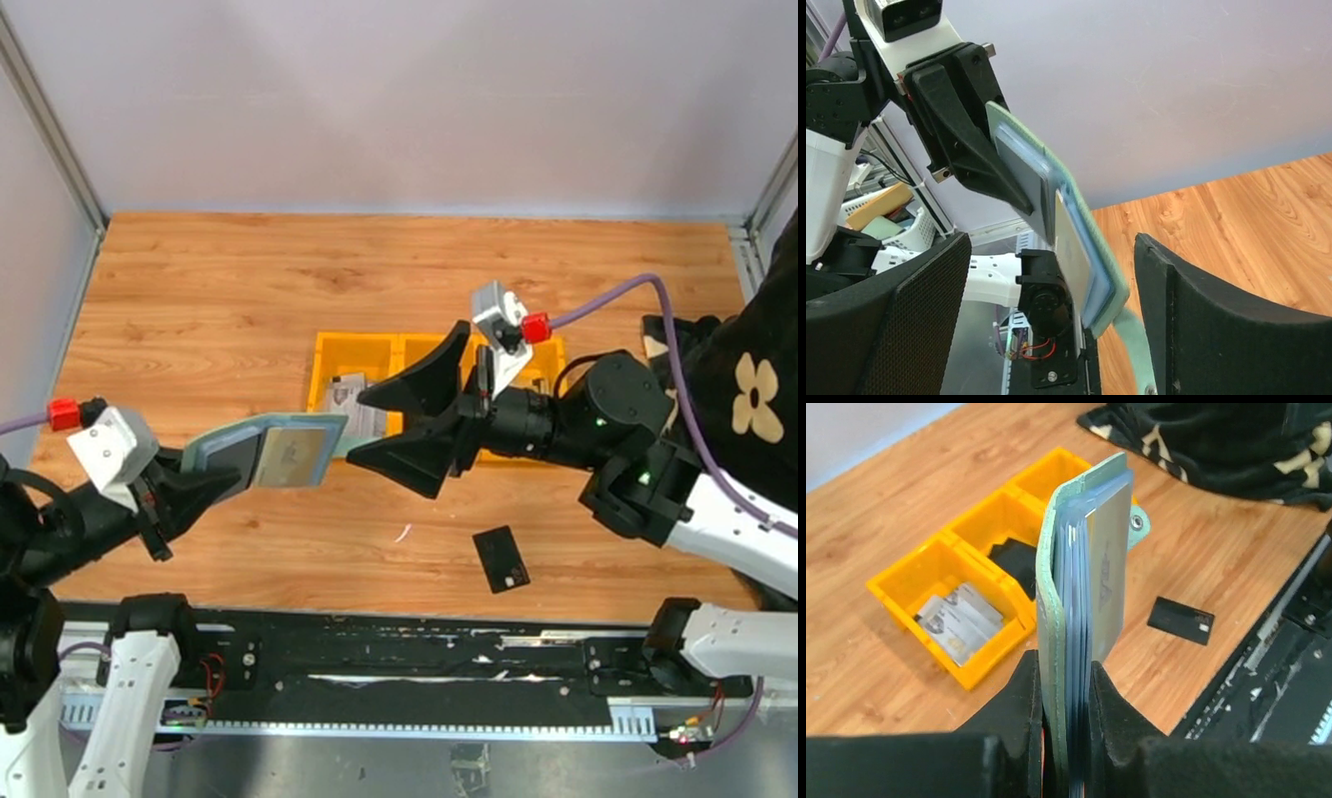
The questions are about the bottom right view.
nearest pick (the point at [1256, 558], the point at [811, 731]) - the point at [811, 731]
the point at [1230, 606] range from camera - 58 cm
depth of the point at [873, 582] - 51 cm
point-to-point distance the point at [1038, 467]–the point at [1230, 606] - 35 cm
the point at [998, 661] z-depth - 53 cm
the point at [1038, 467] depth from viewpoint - 64 cm
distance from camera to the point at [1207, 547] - 64 cm
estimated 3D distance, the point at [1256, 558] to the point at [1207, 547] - 8 cm
